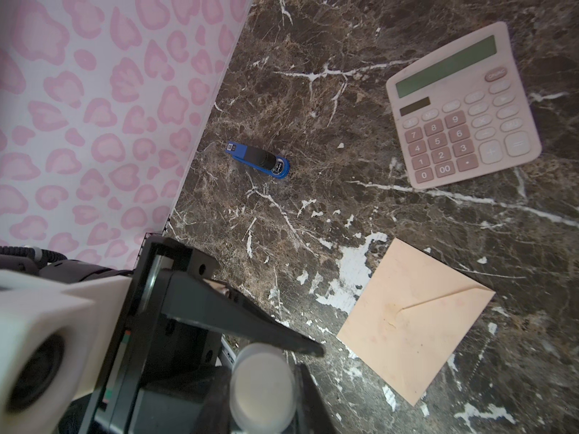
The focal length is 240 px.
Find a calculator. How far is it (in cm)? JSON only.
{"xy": [458, 100], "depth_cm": 28.7}
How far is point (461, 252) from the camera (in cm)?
29.0
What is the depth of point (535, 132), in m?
0.252
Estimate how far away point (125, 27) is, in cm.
50.1
